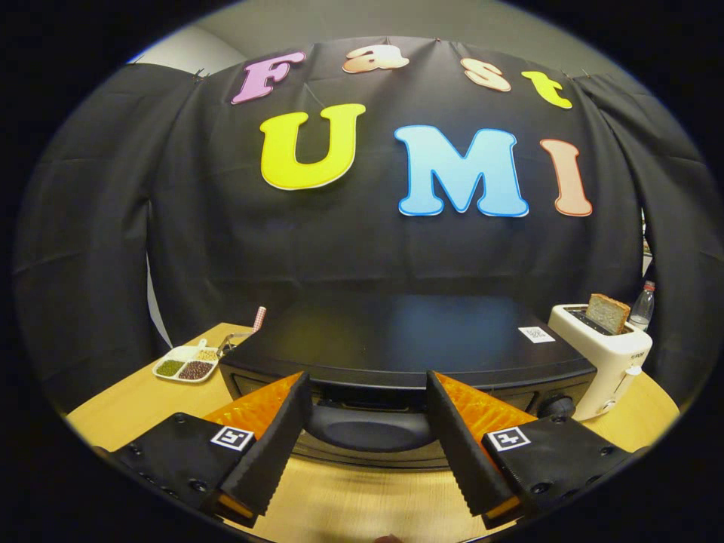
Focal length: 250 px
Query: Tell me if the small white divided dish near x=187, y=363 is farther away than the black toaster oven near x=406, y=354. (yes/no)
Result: yes
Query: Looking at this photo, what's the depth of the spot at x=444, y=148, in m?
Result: 0.561
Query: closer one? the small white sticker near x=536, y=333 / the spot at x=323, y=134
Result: small white sticker near x=536, y=333
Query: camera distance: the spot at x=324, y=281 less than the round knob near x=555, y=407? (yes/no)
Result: no
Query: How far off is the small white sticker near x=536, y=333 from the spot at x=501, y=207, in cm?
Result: 49.4
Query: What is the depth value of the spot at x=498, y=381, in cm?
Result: 13.2
